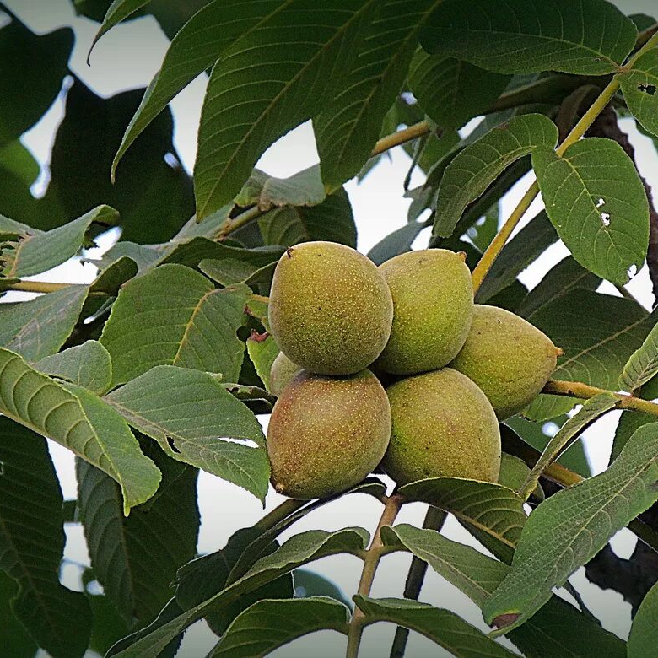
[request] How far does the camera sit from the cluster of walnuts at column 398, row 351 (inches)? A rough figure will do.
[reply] 22 inches, roughly.
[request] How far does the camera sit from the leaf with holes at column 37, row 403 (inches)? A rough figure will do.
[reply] 18 inches, roughly.
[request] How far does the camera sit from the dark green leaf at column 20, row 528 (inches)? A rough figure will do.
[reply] 26 inches, roughly.
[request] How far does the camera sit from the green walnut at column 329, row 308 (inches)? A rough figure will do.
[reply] 21 inches, roughly.
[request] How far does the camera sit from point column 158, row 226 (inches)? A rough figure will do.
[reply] 34 inches, roughly.
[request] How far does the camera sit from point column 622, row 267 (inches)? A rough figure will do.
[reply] 23 inches, roughly.
